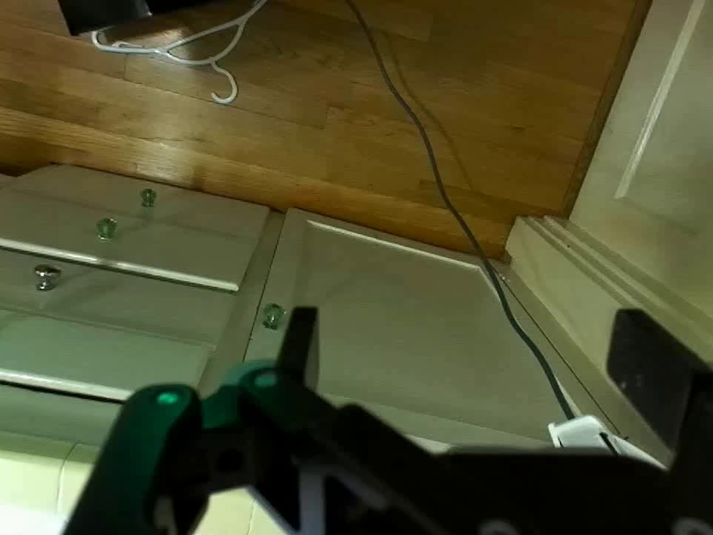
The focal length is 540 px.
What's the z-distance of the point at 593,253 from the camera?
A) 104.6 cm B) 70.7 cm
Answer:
A)
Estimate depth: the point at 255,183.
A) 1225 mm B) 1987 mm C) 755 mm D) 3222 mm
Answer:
A)
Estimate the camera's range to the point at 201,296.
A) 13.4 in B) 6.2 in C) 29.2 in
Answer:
C)
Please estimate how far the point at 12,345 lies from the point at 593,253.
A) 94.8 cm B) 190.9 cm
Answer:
A)
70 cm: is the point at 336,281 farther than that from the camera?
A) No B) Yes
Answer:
B)
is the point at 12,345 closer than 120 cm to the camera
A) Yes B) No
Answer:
A)
